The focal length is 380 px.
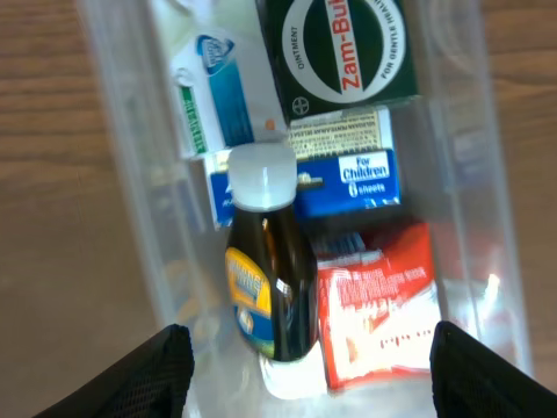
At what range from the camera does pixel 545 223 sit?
227 millimetres

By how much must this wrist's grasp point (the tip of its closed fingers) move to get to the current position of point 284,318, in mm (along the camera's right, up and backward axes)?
(-2, -18, -82)

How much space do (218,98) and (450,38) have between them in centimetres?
15.0

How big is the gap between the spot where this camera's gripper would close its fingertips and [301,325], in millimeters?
90

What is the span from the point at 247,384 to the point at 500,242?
186 mm

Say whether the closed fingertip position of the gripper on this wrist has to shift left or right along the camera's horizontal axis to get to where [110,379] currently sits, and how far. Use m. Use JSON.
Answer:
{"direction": "left", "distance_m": 0.034}

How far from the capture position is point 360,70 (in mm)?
167

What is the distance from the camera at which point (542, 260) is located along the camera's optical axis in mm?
229

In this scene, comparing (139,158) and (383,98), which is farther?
(139,158)

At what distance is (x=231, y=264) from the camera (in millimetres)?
182

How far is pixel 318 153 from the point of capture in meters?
0.197

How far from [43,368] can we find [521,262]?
31.4 centimetres

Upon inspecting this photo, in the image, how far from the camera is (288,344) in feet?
0.602

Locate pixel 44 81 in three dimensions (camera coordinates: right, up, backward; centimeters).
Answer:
(-13.8, 7.5, -23.1)

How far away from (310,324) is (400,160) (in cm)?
11.3

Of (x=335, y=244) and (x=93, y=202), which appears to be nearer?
(x=335, y=244)

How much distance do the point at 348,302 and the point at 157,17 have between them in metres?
0.160

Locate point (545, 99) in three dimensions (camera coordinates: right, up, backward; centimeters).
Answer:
(16.5, 6.8, -22.0)

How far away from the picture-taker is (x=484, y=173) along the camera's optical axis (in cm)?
22.6

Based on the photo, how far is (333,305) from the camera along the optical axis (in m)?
0.194

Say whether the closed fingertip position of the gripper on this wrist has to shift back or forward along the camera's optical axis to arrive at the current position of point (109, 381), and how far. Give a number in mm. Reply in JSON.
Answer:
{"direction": "back", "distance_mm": 29}

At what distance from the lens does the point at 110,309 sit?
24.3 centimetres

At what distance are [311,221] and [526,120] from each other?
0.482 ft

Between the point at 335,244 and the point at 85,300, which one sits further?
the point at 85,300

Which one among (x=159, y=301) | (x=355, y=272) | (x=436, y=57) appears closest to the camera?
(x=355, y=272)

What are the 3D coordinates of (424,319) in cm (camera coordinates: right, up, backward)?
(7.8, -5.9, -19.6)

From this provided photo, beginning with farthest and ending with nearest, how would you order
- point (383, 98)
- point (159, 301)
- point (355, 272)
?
1. point (159, 301)
2. point (355, 272)
3. point (383, 98)
